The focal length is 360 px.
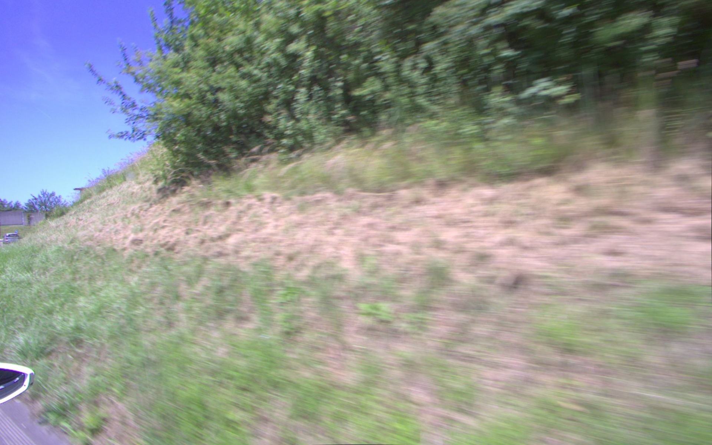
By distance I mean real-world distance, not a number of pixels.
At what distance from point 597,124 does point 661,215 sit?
49.0 inches

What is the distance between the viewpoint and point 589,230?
2.61 meters

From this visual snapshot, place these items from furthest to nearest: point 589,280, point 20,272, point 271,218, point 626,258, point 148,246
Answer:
point 20,272 → point 148,246 → point 271,218 → point 626,258 → point 589,280

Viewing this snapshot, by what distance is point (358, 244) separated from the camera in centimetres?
341

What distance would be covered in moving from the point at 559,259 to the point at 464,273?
25.1 inches

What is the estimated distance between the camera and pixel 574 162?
327cm

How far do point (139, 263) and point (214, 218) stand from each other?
1153 millimetres

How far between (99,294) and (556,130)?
541 cm

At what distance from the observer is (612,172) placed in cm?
301

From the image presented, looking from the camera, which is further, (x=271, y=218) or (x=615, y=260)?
(x=271, y=218)

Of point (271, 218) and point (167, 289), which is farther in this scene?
point (271, 218)

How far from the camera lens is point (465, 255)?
9.38 feet

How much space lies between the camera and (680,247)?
2.28 metres

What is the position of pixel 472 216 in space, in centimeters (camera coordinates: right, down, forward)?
(103, -11, 321)

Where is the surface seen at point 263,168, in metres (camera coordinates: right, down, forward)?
(-1.40, -0.88, 5.49)

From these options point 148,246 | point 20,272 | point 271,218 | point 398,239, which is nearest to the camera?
point 398,239

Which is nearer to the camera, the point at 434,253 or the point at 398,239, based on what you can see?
the point at 434,253

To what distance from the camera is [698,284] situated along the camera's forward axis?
1969 mm

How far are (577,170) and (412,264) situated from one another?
179cm

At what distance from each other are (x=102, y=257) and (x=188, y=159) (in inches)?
101

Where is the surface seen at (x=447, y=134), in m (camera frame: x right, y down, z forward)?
(1.12, -1.11, 4.45)

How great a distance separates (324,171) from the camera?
183 inches

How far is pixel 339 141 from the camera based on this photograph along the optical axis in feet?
18.4
